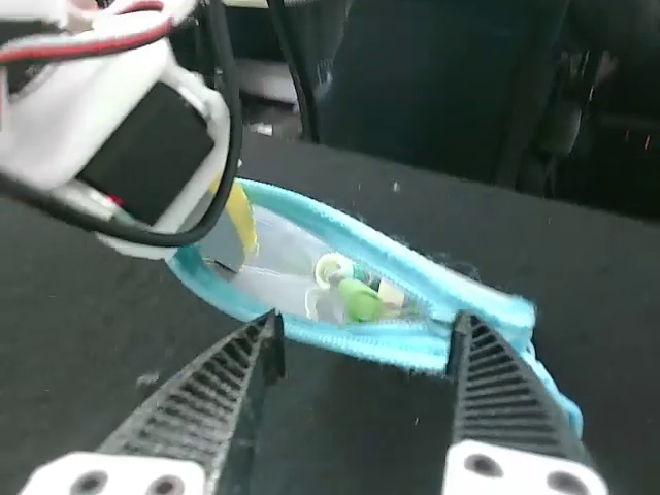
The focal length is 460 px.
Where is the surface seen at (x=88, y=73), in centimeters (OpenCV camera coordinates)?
(-8.0, -5.5, 14.8)

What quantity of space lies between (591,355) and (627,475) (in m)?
0.073

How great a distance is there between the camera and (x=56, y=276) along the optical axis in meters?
0.356

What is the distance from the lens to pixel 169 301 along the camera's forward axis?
0.330 metres

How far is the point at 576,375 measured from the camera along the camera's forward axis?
265 millimetres

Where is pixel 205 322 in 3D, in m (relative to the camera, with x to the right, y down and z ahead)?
(-0.089, 0.050, 0.313)

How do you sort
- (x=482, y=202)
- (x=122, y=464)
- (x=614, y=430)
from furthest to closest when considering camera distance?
(x=482, y=202), (x=614, y=430), (x=122, y=464)

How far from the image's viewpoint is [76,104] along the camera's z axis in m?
0.147

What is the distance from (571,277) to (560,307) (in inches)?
1.38

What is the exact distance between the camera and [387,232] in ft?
1.266

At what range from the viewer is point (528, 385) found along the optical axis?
0.096 meters

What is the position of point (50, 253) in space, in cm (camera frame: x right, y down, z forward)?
(-23.3, 0.4, 37.7)

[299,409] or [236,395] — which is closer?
[236,395]

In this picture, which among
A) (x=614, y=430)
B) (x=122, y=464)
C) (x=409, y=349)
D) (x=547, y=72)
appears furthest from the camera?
(x=547, y=72)

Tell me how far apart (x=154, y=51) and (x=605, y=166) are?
153.3 centimetres

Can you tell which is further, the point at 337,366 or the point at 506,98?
the point at 506,98

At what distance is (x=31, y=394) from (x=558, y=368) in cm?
30.7

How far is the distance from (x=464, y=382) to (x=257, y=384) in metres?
0.046

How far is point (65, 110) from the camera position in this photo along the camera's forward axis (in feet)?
0.480

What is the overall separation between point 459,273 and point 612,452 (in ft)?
0.474

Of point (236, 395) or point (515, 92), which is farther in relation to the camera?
point (515, 92)

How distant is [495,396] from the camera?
93 millimetres

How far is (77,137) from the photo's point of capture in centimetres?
14.9
